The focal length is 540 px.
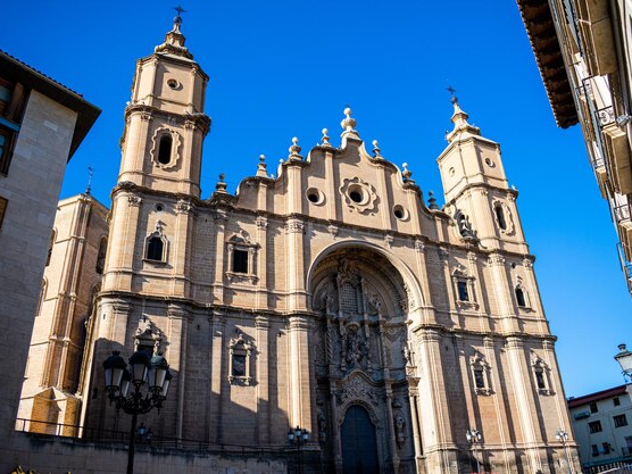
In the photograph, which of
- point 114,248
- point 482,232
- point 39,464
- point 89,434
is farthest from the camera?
point 482,232

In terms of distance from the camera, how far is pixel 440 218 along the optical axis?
33705 mm

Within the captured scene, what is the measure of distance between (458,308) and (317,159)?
11.8m

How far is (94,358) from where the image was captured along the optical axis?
2129 centimetres

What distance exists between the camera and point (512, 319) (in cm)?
3151

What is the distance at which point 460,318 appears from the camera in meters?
30.5

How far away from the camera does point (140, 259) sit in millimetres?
24159

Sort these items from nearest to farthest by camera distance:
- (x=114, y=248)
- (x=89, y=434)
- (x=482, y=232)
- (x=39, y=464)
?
(x=39, y=464)
(x=89, y=434)
(x=114, y=248)
(x=482, y=232)

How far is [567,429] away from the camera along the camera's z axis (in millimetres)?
29506

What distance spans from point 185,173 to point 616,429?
38757 mm

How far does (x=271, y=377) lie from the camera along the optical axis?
24314 mm

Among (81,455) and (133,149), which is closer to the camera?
(81,455)

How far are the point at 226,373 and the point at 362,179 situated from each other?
14.4 meters

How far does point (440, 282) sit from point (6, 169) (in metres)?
22.4

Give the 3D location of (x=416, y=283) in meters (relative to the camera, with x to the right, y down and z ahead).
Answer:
(5.57, 2.58, 29.89)

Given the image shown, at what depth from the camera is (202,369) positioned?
23.2 metres

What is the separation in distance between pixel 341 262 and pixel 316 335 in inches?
178

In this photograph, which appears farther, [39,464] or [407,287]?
[407,287]

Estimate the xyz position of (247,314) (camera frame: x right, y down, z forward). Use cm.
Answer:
(-318, 358, 2524)

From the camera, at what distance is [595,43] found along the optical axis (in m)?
8.14

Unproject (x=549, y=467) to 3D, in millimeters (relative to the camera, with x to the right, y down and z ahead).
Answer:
(12068, 11920, 27711)

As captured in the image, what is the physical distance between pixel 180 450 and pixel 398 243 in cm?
1721
